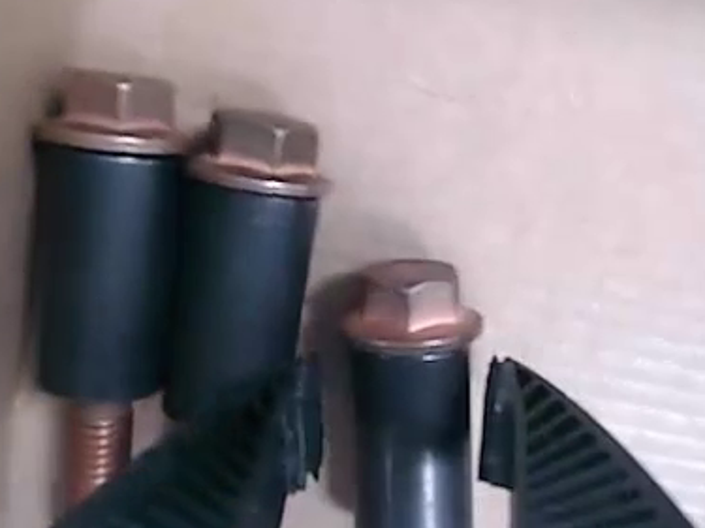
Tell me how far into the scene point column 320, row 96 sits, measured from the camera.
approximately 0.124m
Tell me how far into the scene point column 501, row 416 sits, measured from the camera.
approximately 0.116m
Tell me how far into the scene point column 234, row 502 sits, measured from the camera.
approximately 0.099m
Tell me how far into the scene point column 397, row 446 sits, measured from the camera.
approximately 0.119m
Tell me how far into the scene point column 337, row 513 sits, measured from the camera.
approximately 0.139m
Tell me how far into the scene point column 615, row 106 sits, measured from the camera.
approximately 0.126m
